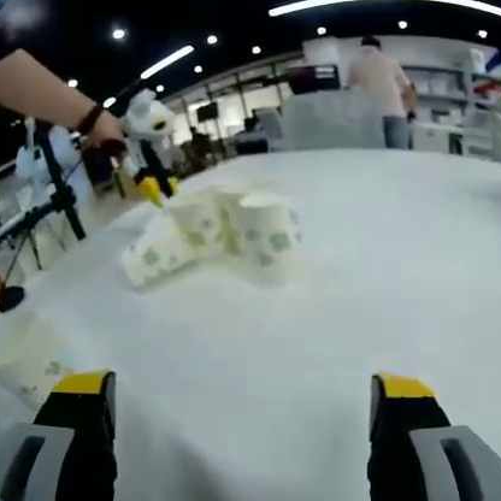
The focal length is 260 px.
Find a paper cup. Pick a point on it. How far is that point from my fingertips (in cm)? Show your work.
Where the fingertips would meet: at (261, 368), depth ≈ 12.8 cm
Paper cup: at (269, 223), depth ≈ 23.0 cm
Forward = object depth - fingertip depth = 23.0 - 12.8 = 10.2 cm
Right of the fingertips ≈ 1.5 cm
Down from the fingertips ≈ -9.3 cm
Distance = sqrt(forward^2 + right^2 + down^2) = sqrt(10.2^2 + 1.5^2 + (-9.3)^2) = 13.9 cm
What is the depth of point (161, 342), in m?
0.22
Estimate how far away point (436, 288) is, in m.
0.19
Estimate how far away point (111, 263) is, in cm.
41.5
